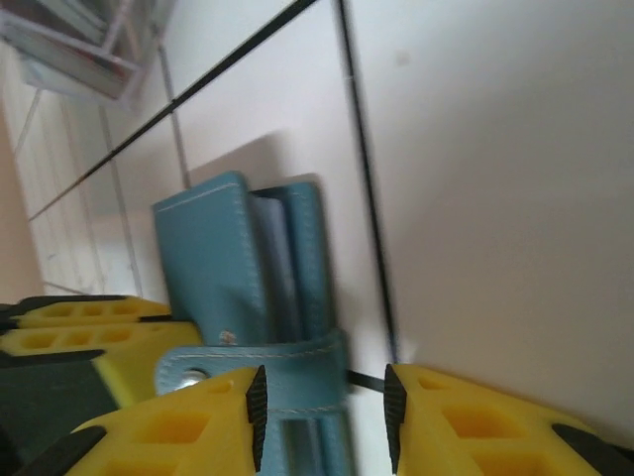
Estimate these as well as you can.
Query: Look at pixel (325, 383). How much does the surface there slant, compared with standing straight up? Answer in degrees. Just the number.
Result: 34
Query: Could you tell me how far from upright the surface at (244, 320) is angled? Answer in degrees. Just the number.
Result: 87
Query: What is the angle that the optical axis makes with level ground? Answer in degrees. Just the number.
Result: 41
